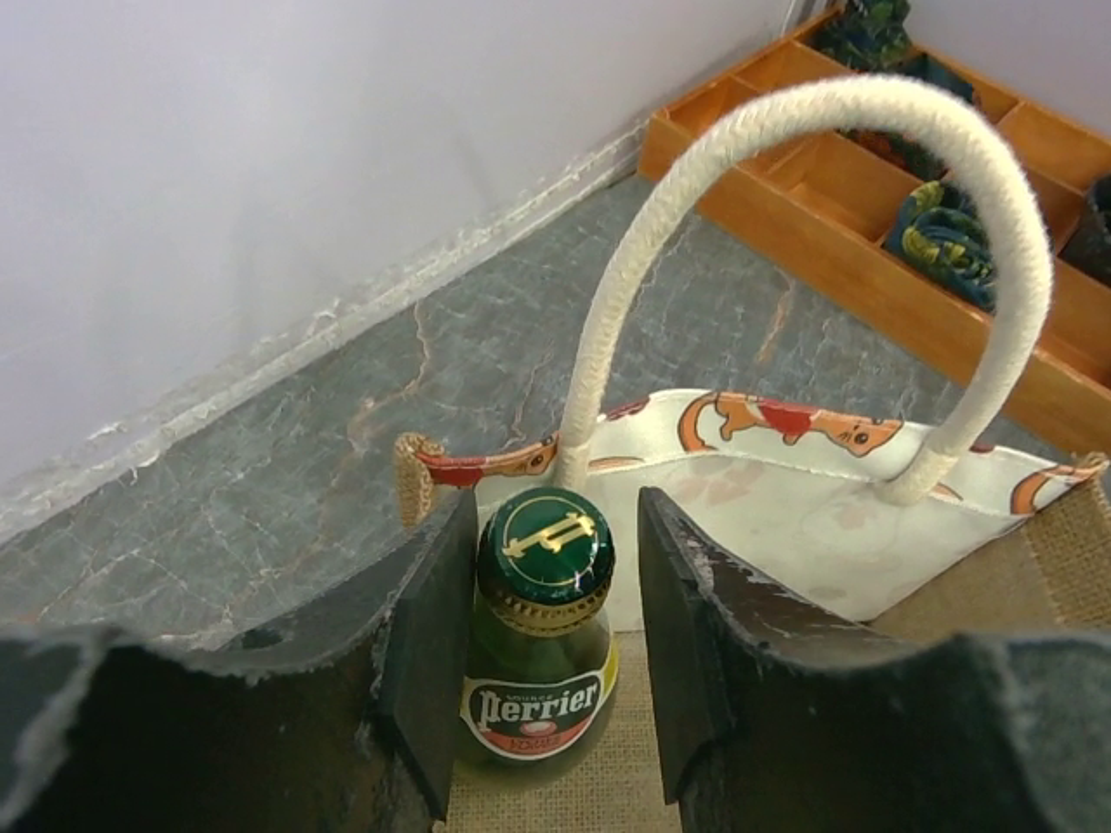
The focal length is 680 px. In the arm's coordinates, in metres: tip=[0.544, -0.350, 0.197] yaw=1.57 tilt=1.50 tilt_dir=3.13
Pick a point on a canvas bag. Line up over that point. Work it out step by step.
Canvas bag: pixel (920, 530)
Going straight down, the gripper lands at: (555, 502)
Error right in the image: about 0.131 m
Error up in the image: about 0.030 m (as if seen from straight overhead; perspective puts the point's pixel below the landing spot)
Image right, in the arm's axes = (cos(yaw), sin(yaw)) = (cos(1.57), sin(1.57)) = (0.001, 1.000)
Image up, in the arm's axes = (-sin(yaw), cos(yaw)) = (-1.000, 0.001)
Move = error right * image right + error up * image up = 0.131 * (0.001, 1.000) + 0.030 * (-1.000, 0.001) = (-0.030, 0.131) m
Target = tip + move = (0.544, -0.350) + (-0.030, 0.131) = (0.514, -0.219) m
Length of the move = sqrt((-0.030)^2 + 0.131^2) = 0.134 m
Lined up already (within 0.02 m)? 0.134 >= 0.02, so no
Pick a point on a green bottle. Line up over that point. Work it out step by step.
Green bottle: pixel (542, 658)
Going straight down, the gripper lands at: (555, 502)
Error right in the image: about -0.001 m
Error up in the image: about -0.025 m
Image right, in the arm's axes = (cos(yaw), sin(yaw)) = (cos(1.57), sin(1.57)) = (0.001, 1.000)
Image up, in the arm's axes = (-sin(yaw), cos(yaw)) = (-1.000, 0.001)
Move = error right * image right + error up * image up = -0.001 * (0.001, 1.000) + (-0.025) * (-1.000, 0.001) = (0.025, -0.001) m
Target = tip + move = (0.544, -0.350) + (0.025, -0.001) = (0.569, -0.351) m
Length of the move = sqrt(0.025^2 + (-0.001)^2) = 0.025 m
Lined up already (within 0.02 m)? 0.025 >= 0.02, so no
